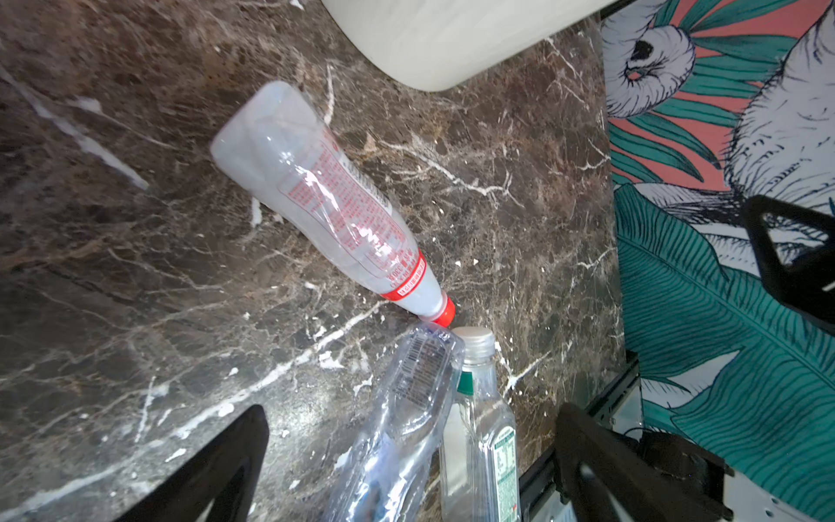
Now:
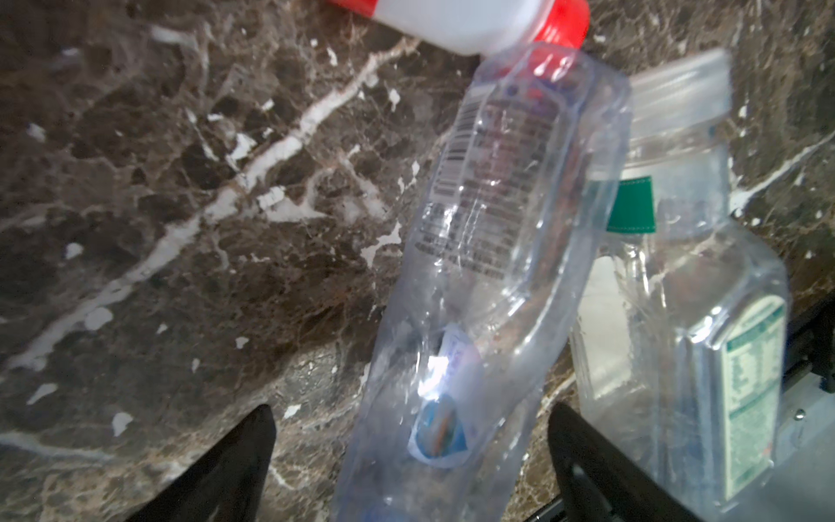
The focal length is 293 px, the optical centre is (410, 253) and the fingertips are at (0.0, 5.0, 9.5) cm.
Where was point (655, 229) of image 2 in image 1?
[473, 393]
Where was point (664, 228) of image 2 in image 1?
[476, 394]
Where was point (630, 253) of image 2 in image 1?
[467, 403]
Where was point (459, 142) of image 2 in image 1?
[413, 353]
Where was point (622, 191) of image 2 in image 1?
[462, 375]
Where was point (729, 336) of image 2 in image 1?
[495, 442]
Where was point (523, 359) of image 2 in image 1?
[426, 443]
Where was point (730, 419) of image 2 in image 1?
[498, 485]
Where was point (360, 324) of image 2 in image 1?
[344, 429]
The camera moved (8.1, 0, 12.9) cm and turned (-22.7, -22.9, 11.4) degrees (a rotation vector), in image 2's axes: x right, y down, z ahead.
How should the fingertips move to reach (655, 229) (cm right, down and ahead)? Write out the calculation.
In image 1: (473, 393)
Lens distortion: small
Corrected for the turn = (473, 393) rotated by (22.7, 22.9, -11.4) degrees = (620, 252)
Parallax in x = 620 − 655 = -35 px
Pixels from centre = 620 − 410 = 210 px
Depth = (focal length × move right − pixels from centre × move ahead) / parallax = (293 × 8.1 − 210 × 12.9) / (-35) = (2373.3 − 2709) / (-35) = -335.7 / (-35) = 9.6 cm
Right of the camera = (x − centre x) × depth / focal length = (655 − 410) × 9.6 / 293 = 8.0 cm
Down from the camera = (y − centre y) × depth / focal length = (229 − 253) × 9.6 / 293 = -0.8 cm
Offset = (right, down, depth) − fingertips = (8.0, -0.8, 9.6) − (0.0, 5.0, 9.5) = (8.0, -5.8, 0.1) cm
Would closing now pinch that exact spot? no
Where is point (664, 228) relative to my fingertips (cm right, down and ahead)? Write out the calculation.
In image 1: (476, 394)
Lens distortion: small
Corrected for the turn = (476, 394) rotated by (22.7, 22.9, -11.4) degrees = (624, 253)
Parallax in x = 624 − 664 = -40 px
Pixels from centre = 624 − 410 = 214 px
Depth = (focal length × move right − pixels from centre × move ahead) / parallax = (293 × 8.1 − 214 × 12.9) / (-40) = (2373.3 − 2760.6) / (-40) = -387.3 / (-40) = 9.7 cm
Right of the camera = (x − centre x) × depth / focal length = (664 − 410) × 9.7 / 293 = 8.4 cm
Down from the camera = (y − centre y) × depth / focal length = (228 − 253) × 9.7 / 293 = -0.8 cm
Offset = (right, down, depth) − fingertips = (8.4, -0.8, 9.7) − (0.0, 5.0, 9.5) = (8.4, -5.8, 0.2) cm
Would closing now pinch that exact spot? no
